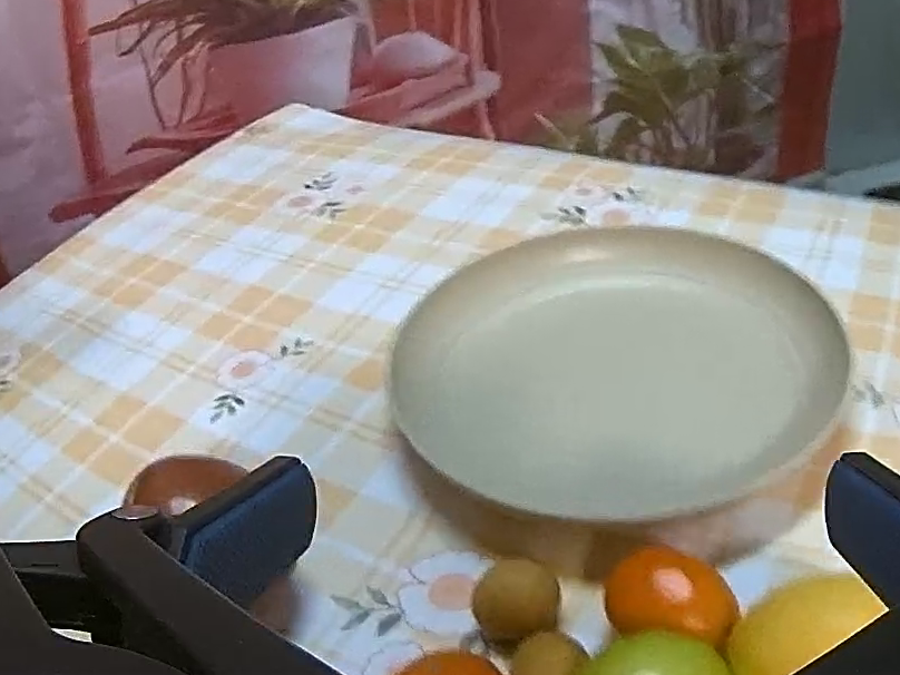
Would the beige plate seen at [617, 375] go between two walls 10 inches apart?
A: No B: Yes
B

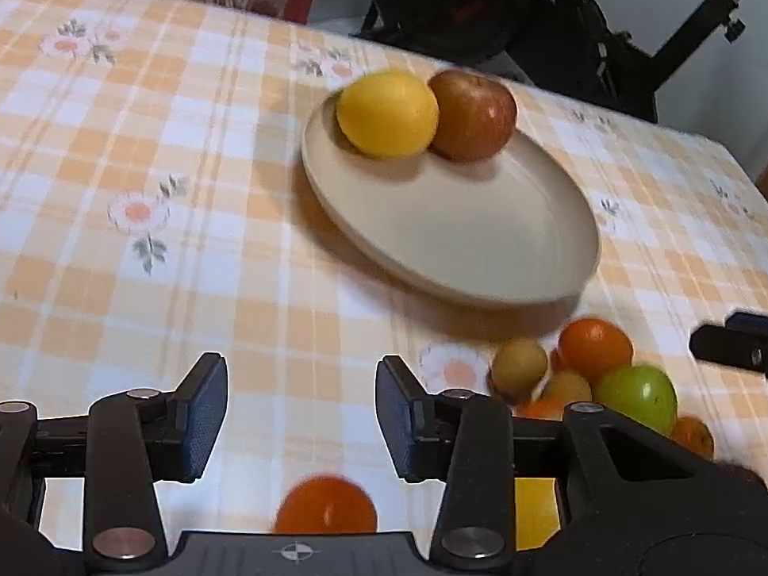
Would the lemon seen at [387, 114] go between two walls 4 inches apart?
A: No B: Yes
B

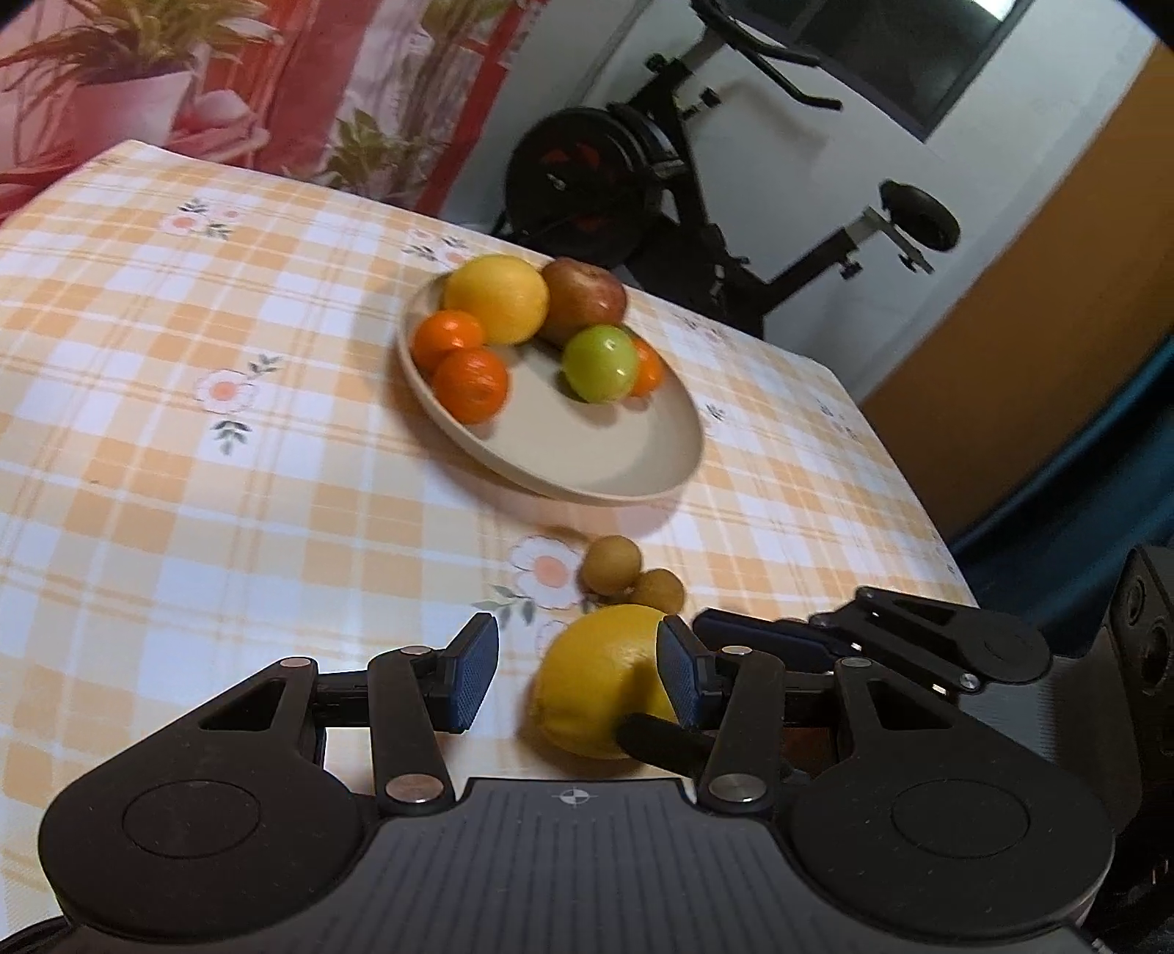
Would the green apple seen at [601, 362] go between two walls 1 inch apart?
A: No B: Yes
A

